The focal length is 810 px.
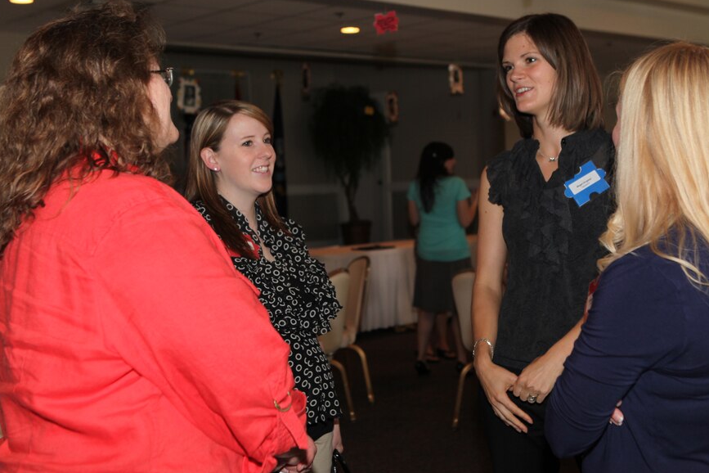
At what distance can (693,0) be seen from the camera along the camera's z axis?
9.35 m

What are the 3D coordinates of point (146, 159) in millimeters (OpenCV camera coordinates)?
(-304, -113, 1184)

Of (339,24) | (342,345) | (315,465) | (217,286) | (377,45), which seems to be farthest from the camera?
(377,45)

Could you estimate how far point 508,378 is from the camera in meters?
1.83

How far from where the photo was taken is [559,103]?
191cm

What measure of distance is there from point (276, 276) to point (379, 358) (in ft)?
15.8

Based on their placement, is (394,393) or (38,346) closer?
(38,346)

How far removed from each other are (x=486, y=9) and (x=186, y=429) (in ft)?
24.7

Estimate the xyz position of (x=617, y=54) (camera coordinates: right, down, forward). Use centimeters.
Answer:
(363, -252, 1119)

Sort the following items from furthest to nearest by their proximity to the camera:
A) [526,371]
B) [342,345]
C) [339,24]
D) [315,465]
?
[339,24], [342,345], [315,465], [526,371]

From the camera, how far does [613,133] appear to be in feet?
4.76

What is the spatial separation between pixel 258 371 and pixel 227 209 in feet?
3.69

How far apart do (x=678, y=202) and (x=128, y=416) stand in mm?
863

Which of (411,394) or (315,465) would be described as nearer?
(315,465)

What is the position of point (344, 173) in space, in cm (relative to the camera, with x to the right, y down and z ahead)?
(-13, -83, 1058)

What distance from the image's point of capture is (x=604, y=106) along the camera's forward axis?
2.09 meters

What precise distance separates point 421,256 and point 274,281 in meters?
4.34

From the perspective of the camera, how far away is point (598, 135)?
190 centimetres

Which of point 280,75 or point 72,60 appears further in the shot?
point 280,75

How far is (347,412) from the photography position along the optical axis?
528 centimetres

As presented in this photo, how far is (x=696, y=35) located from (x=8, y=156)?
10495 millimetres

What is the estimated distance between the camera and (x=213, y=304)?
108cm

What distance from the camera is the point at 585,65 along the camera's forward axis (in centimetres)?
193
